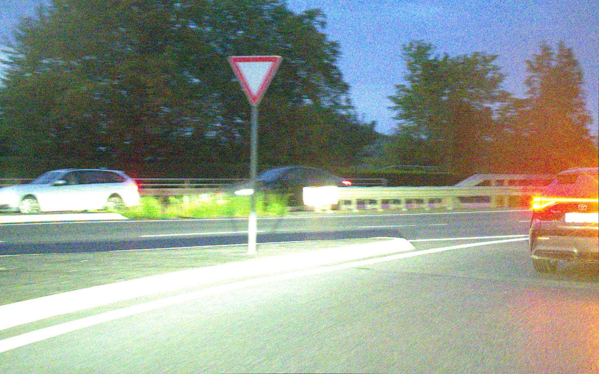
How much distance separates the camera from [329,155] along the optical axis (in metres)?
59.3

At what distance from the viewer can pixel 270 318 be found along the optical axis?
1085cm

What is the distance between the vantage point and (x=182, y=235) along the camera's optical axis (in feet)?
72.8

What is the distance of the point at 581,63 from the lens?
7679 cm

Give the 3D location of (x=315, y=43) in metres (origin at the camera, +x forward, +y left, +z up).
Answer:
(56.34, -0.98, 7.30)

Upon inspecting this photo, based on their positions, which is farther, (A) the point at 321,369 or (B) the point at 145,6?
(B) the point at 145,6

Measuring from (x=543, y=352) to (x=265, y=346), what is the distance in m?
2.43

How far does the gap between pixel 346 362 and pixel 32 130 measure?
135ft

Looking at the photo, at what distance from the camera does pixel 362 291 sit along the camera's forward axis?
1333cm

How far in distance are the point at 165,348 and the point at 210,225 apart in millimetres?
16208

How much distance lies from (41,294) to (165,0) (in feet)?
134

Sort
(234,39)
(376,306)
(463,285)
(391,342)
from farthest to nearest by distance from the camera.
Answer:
(234,39), (463,285), (376,306), (391,342)

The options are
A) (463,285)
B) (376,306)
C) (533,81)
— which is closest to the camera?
(376,306)

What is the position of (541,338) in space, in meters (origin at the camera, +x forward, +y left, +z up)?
(10.07, -2.29, -1.46)

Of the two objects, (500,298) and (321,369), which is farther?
(500,298)

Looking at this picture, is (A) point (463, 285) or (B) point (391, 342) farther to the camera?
(A) point (463, 285)

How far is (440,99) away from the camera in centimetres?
7392

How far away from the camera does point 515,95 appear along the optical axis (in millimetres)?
74783

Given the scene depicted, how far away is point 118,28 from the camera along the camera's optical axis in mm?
50059

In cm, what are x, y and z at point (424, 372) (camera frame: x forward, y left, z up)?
(831, -99, -146)

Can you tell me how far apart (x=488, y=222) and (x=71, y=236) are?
1198cm

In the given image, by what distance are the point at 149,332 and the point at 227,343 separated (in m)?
0.86

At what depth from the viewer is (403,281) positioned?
14639mm
